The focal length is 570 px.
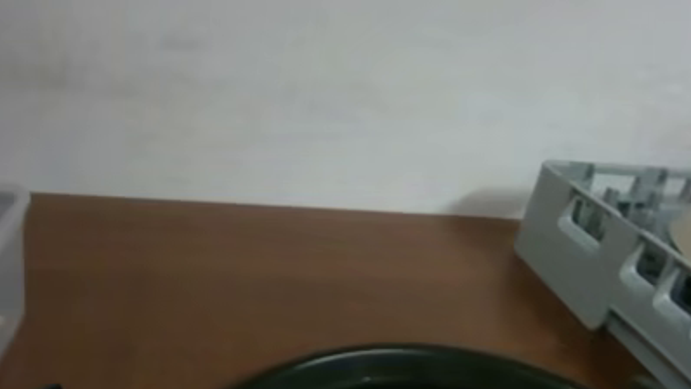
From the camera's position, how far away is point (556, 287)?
50.8 cm

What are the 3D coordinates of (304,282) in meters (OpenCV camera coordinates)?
(-0.034, 0.073, 0.469)

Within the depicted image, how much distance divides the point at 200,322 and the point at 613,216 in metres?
0.333

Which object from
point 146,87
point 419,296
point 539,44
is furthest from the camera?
point 539,44

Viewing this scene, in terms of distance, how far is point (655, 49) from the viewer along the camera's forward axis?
637 millimetres

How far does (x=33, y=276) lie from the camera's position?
0.429 metres

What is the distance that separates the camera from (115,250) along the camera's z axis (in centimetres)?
47.8

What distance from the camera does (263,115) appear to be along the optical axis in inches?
22.97

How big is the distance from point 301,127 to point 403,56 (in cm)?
12.9

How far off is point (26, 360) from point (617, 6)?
636mm

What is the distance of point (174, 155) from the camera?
583 millimetres

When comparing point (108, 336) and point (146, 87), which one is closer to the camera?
point (108, 336)

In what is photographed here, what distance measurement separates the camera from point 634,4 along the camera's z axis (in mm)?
612

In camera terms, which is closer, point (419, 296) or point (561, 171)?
point (419, 296)

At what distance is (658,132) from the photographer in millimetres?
684

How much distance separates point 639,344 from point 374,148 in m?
0.320

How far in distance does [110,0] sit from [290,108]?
0.194 m

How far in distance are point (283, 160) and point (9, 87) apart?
27.0cm

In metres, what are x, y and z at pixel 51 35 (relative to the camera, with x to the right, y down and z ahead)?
(-0.272, -0.146, 0.523)

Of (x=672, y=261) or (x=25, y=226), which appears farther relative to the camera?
(x=25, y=226)

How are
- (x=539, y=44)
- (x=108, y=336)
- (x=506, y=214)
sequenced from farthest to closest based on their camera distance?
(x=506, y=214) → (x=539, y=44) → (x=108, y=336)

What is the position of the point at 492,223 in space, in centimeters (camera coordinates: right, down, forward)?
(16.4, 3.2, 63.0)

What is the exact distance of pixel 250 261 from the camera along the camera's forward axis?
49.0 cm
